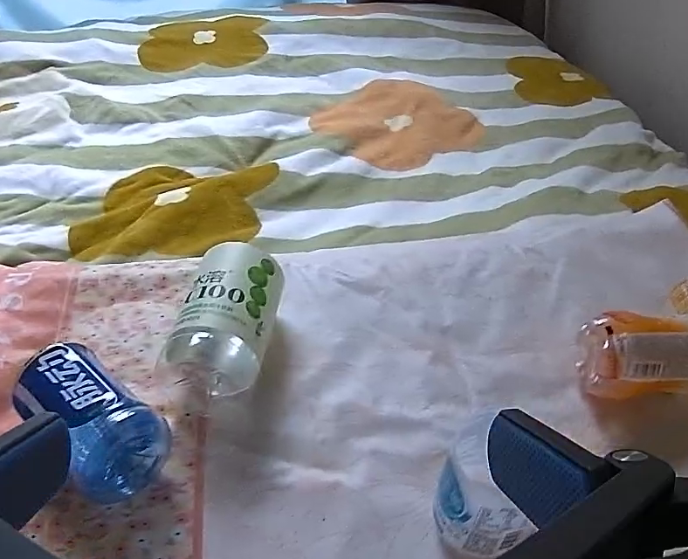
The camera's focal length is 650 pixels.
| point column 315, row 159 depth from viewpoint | 92.9cm |
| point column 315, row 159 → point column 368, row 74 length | 30.1cm |
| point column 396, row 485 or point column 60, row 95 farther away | point column 60, row 95 |
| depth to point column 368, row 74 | 113.9cm |
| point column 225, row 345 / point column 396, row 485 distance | 12.9cm |
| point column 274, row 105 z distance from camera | 105.8cm |
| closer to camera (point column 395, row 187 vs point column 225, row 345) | point column 225, row 345 |
